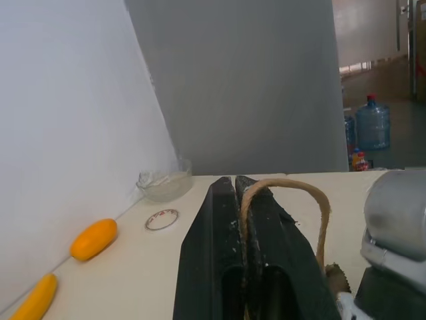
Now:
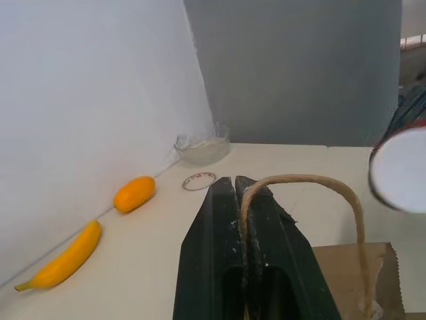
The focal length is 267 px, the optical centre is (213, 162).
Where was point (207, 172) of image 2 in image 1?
[170, 209]
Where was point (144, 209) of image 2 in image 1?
[106, 254]
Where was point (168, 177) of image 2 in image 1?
[131, 217]
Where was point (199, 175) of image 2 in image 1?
[162, 213]
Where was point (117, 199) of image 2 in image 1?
[74, 247]
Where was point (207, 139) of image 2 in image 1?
[170, 174]
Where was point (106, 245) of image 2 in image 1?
[62, 299]
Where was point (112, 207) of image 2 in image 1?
[69, 256]
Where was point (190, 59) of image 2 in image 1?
[149, 97]
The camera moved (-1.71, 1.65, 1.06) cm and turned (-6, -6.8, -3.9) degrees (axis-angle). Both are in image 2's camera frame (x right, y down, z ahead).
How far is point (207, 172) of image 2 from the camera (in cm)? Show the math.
Match in image 1: (170, 209)
Lens distortion: small
With the camera's turn undone = (170, 209) rotated by (6, 6.8, 3.9) degrees = (200, 178)
Shift in x = 200 - 207 = -7 px, too small to triangulate
Depth ≈ 70.1 cm
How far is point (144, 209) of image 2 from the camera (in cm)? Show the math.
Match in image 1: (106, 254)
Lens distortion: small
With the camera's turn undone = (106, 254) rotated by (6, 6.8, 3.9) degrees = (139, 215)
Shift in y = 215 - 209 = 6 px, too small to triangulate
Depth ≈ 61.3 cm
